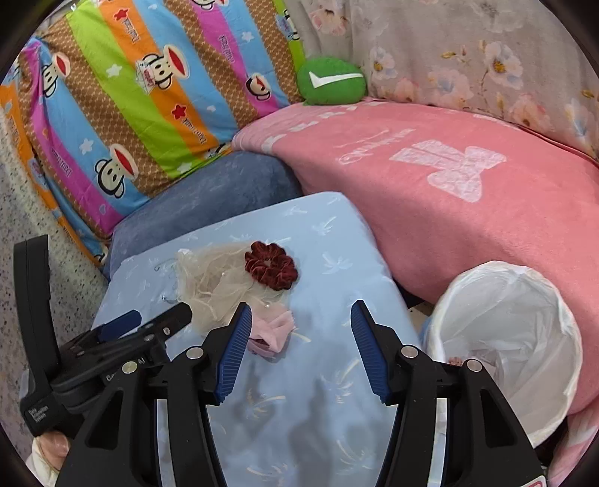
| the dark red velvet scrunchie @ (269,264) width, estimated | 7.5 centimeters |
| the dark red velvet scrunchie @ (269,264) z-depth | 32.4 centimeters |
